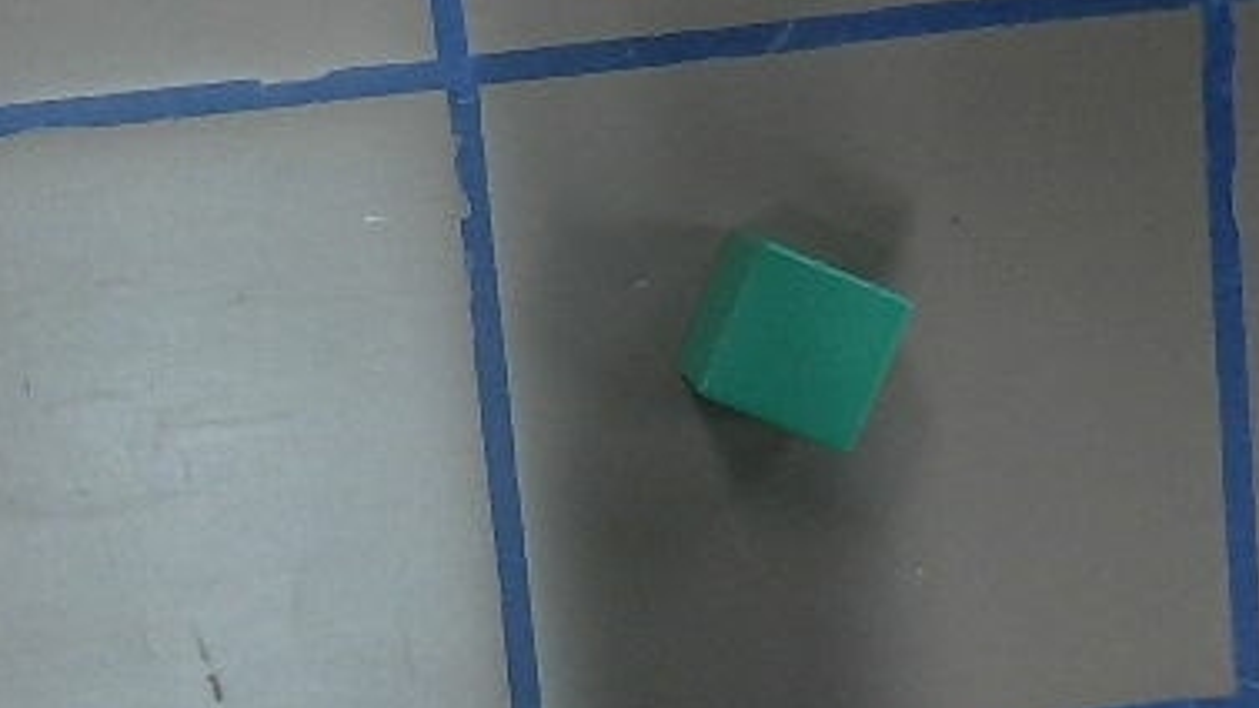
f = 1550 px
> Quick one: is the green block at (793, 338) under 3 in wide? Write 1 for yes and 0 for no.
1
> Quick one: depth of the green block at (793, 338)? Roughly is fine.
45 cm.
